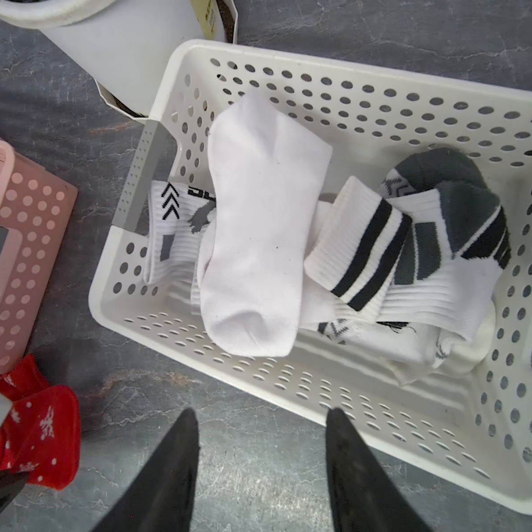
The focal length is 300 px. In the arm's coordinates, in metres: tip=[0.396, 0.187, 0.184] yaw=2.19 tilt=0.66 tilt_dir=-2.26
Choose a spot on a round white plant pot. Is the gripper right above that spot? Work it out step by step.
Round white plant pot: at (119, 37)
Going straight down, the gripper lands at: (298, 358)
Error right in the image ≈ -0.113 m
Error up in the image ≈ 0.211 m
Image right, in the arm's axes = (cos(yaw), sin(yaw)) = (cos(2.19), sin(2.19)) = (-0.580, 0.814)
Image up, in the arm's axes = (-sin(yaw), cos(yaw)) = (-0.814, -0.580)
Move = error right · image right + error up · image up = -0.113 · (-0.580, 0.814) + 0.211 · (-0.814, -0.580) = (-0.106, -0.214) m
Target = tip + move = (0.396, 0.187) + (-0.106, -0.214) = (0.290, -0.027) m
Length of the move = √((-0.106)² + (-0.214)²) = 0.239 m
Lined up (within 0.02 m)? 0.239 ≥ 0.02, so no
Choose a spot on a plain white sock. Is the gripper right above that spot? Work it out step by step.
Plain white sock: at (267, 159)
Going straight down, the gripper lands at: (298, 358)
Error right in the image ≈ -0.014 m
Error up in the image ≈ 0.134 m
Image right, in the arm's axes = (cos(yaw), sin(yaw)) = (cos(2.19), sin(2.19)) = (-0.580, 0.814)
Image up, in the arm's axes = (-sin(yaw), cos(yaw)) = (-0.814, -0.580)
Move = error right · image right + error up · image up = -0.014 · (-0.580, 0.814) + 0.134 · (-0.814, -0.580) = (-0.101, -0.089) m
Target = tip + move = (0.396, 0.187) + (-0.101, -0.089) = (0.295, 0.098) m
Length of the move = √((-0.101)² + (-0.089)²) = 0.135 m
Lined up (within 0.02 m)? 0.135 ≥ 0.02, so no
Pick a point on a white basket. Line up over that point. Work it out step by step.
White basket: at (489, 429)
Going straight down, the gripper lands at: (298, 358)
Error right in the image ≈ 0.125 m
Error up in the image ≈ -0.034 m
Image right, in the arm's axes = (cos(yaw), sin(yaw)) = (cos(2.19), sin(2.19)) = (-0.580, 0.814)
Image up, in the arm's axes = (-sin(yaw), cos(yaw)) = (-0.814, -0.580)
Move = error right · image right + error up · image up = 0.125 · (-0.580, 0.814) + (-0.034) · (-0.814, -0.580) = (-0.045, 0.121) m
Target = tip + move = (0.396, 0.187) + (-0.045, 0.121) = (0.351, 0.308) m
Length of the move = √((-0.045)² + 0.121²) = 0.129 m
Lined up already (within 0.02 m)? 0.129 ≥ 0.02, so no
